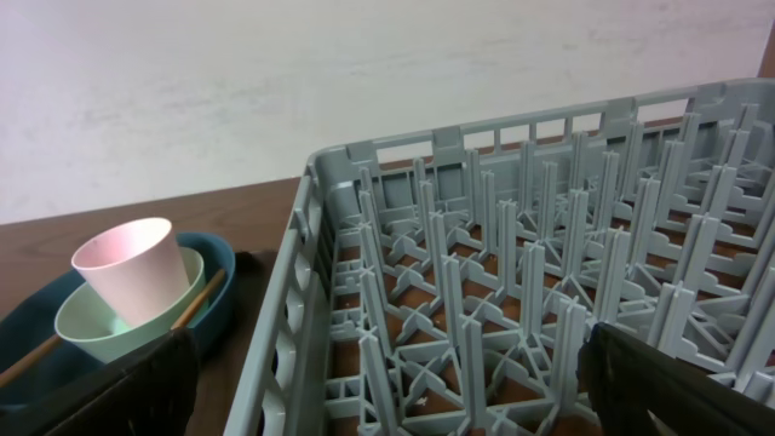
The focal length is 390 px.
From the end effector fingertips to the wooden chopstick at (36, 355) it is 34.1 cm.
For the fingertips to be even with the green bowl at (90, 326), the arm must advance 19.6 cm.
From the end effector fingertips to the pink cup at (127, 260) it is 28.9 cm.
In the left-right direction, the green bowl at (90, 326) is displaced from the claw by 25.8 cm left.
